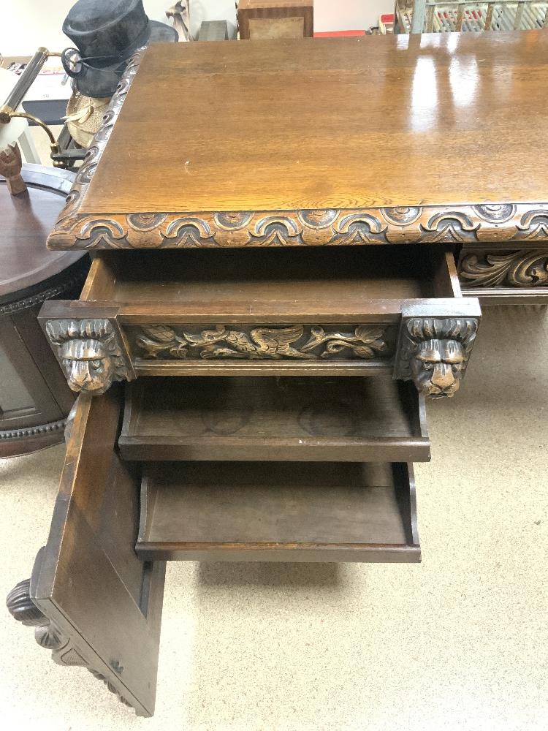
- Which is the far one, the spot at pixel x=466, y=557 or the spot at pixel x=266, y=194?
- The spot at pixel x=466, y=557 is the farther one.
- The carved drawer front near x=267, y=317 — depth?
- The carved drawer front near x=267, y=317 sits about 36.0 in away.
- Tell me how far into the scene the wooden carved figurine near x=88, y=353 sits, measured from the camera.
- 36.9 in.
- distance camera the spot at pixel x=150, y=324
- Around 36.9 in.
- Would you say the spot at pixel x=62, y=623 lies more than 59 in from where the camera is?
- Nope
